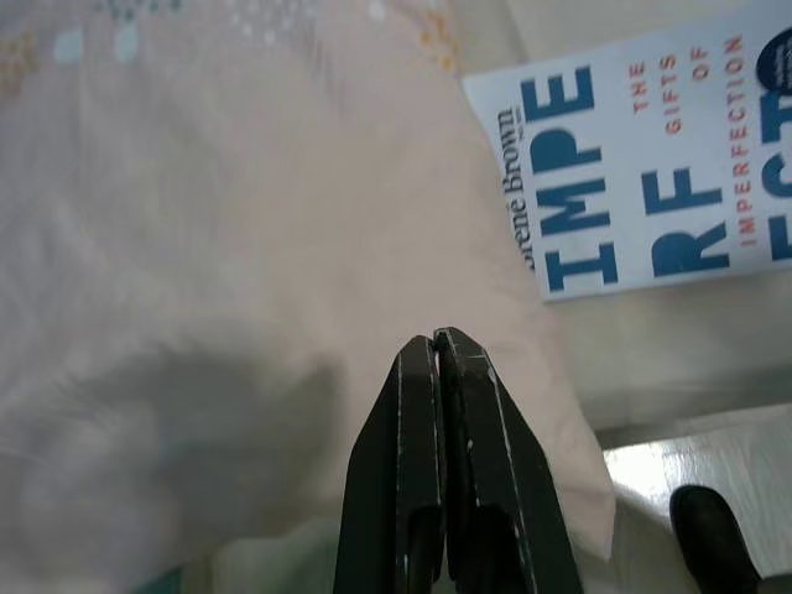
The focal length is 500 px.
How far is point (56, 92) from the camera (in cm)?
27.3
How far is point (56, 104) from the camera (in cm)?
27.1
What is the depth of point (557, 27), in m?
0.368
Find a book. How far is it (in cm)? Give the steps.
Pixel: (644, 173)
Edges: (627, 41), (690, 280)
Size in pixels = √((690 - 627)² + (280 - 41)²) = 247 px
True size ≈ 14.7 cm
Depth = focal length × true size / size in pixels = 500 × 14.7 / 247 = 29.8 cm
